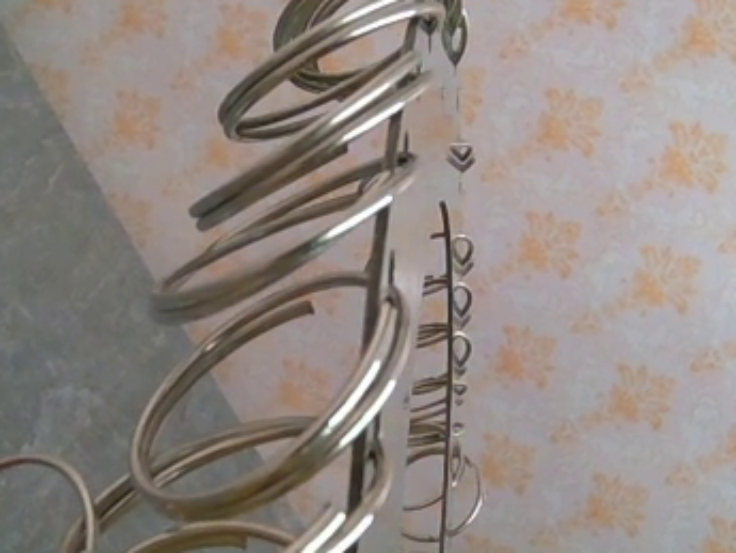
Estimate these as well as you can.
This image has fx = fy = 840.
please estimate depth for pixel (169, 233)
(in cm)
75.6 centimeters from the camera.
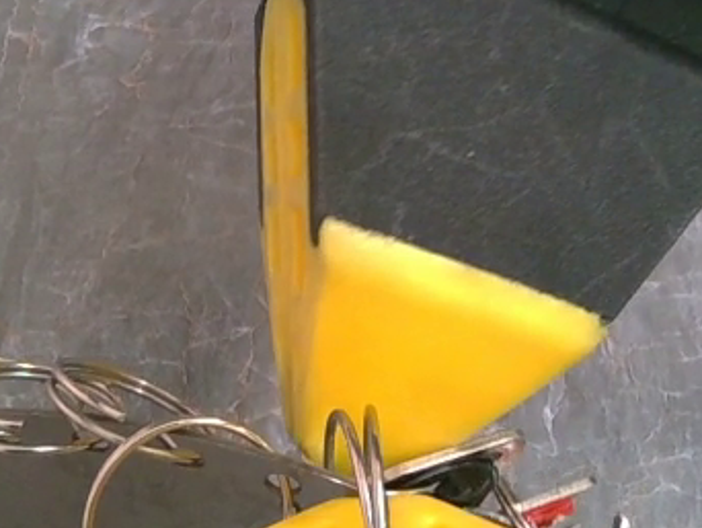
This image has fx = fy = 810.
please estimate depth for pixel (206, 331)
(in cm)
25.2 centimeters from the camera.
